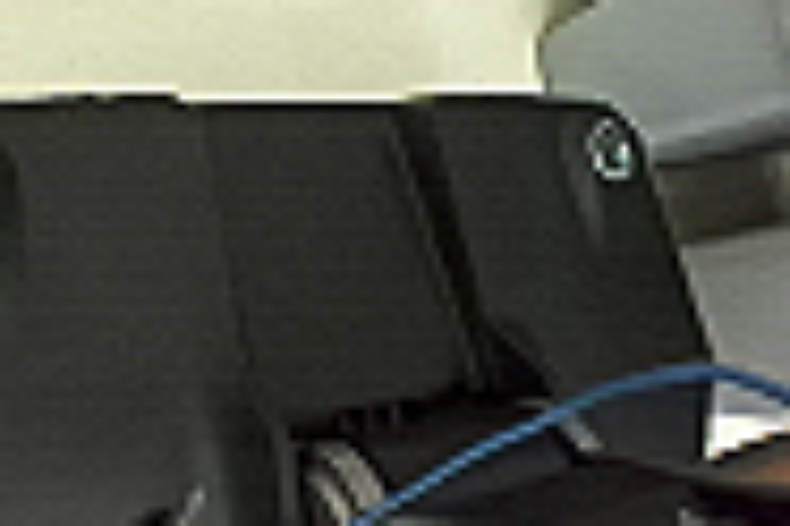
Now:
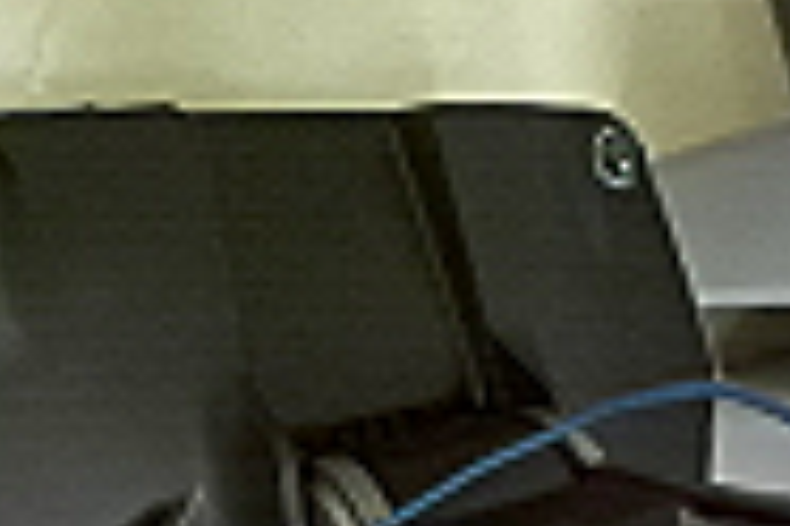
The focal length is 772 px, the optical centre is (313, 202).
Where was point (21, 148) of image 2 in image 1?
[20, 139]
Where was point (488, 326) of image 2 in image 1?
[486, 319]
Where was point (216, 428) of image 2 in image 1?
[213, 419]
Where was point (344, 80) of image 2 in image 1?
[344, 70]
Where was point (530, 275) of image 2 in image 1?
[528, 269]
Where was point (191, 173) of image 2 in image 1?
[190, 164]
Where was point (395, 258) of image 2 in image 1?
[393, 250]
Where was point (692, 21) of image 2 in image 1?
hidden
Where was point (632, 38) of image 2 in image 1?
hidden
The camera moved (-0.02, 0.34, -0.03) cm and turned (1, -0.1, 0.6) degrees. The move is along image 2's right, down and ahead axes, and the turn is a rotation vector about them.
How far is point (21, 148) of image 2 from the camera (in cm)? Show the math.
Match in image 1: (20, 139)
Lens distortion: small
Without the rotation = (20, 139) rotated by (-1, 0.1, -0.6) degrees = (21, 156)
Shift in y = 156 - 148 = 8 px, too small to triangulate
Estimated depth ≈ 47.5 cm
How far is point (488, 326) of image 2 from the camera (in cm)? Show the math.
Match in image 1: (486, 319)
Lens distortion: small
Without the rotation = (486, 319) rotated by (-1, 0.1, -0.6) degrees = (489, 331)
Shift in y = 331 - 326 = 5 px, too small to triangulate
Estimated depth ≈ 57.0 cm
